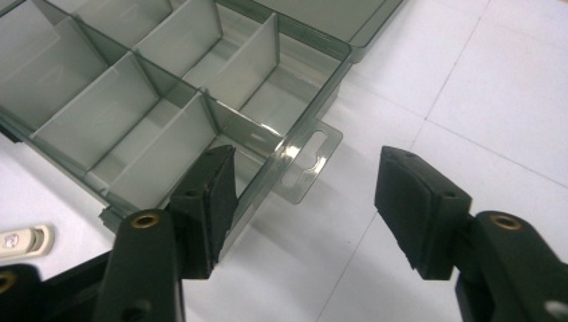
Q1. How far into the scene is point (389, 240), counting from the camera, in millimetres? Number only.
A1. 150

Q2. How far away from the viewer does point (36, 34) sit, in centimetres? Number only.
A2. 18.5

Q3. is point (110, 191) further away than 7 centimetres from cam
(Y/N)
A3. Y

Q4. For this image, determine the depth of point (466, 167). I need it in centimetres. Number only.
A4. 16.5

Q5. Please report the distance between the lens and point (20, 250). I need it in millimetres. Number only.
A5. 144

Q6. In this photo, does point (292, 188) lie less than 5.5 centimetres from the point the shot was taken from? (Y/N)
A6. N

